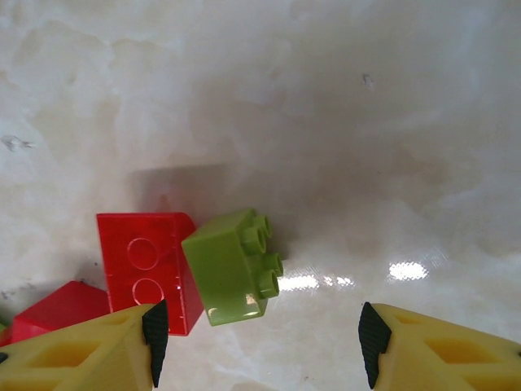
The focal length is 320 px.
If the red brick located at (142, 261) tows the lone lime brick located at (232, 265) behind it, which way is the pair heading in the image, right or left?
left
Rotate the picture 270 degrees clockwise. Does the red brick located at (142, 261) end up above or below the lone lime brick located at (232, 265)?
below
